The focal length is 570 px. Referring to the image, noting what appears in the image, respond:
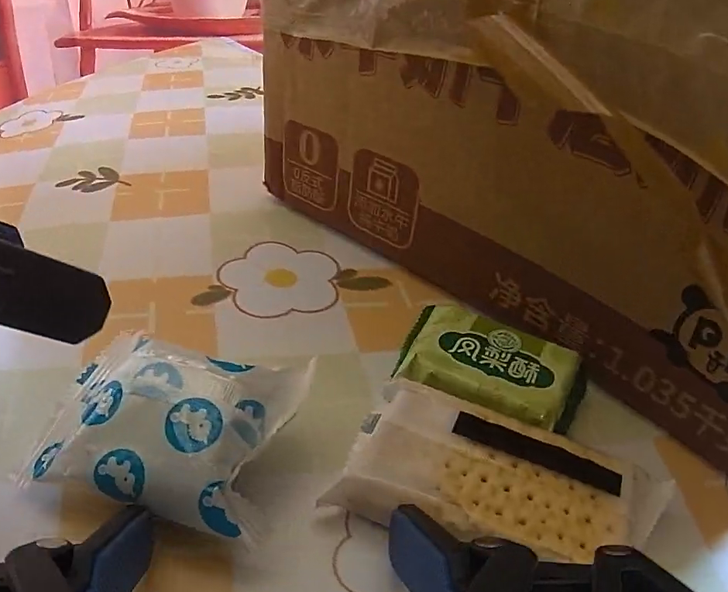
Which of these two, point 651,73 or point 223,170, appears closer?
point 651,73

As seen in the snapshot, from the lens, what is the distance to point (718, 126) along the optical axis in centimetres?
15.0

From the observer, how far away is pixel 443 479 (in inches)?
6.45

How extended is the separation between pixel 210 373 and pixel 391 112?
13.4 centimetres

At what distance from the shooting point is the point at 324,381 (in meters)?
0.216

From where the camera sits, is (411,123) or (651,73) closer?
(651,73)

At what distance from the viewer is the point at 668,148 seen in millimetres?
166

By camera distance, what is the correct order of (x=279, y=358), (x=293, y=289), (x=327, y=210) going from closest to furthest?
(x=279, y=358) → (x=293, y=289) → (x=327, y=210)

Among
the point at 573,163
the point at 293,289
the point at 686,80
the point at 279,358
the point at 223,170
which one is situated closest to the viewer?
the point at 686,80

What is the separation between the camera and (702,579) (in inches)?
6.36

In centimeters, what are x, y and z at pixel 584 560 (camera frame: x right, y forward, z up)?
(6.6, 14.5, -7.2)

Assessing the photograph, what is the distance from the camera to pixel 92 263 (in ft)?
0.847

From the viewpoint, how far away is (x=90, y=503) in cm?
16.1

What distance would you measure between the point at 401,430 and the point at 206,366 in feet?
0.207

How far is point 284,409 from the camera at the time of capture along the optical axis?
165mm

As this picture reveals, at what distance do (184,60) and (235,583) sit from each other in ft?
1.704

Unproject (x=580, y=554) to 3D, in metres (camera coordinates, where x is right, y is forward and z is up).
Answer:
(0.065, 0.147, -0.071)

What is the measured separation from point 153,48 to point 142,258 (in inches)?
28.40

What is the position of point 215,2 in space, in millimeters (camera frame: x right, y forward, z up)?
(-209, 803, 465)

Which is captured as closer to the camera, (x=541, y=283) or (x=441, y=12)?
(x=441, y=12)

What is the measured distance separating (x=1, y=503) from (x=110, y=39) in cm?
85.8

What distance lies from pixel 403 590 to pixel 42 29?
94.5 centimetres

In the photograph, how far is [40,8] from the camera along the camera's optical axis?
731 mm
